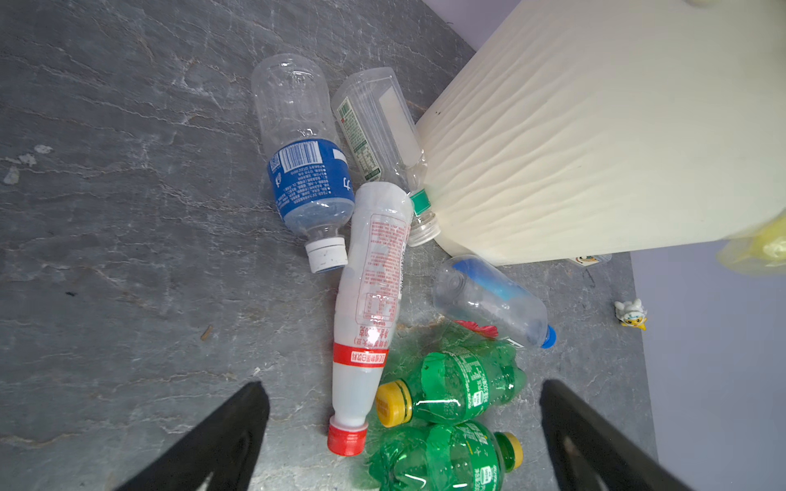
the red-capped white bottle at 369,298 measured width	51 millimetres
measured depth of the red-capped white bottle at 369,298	220 millimetres
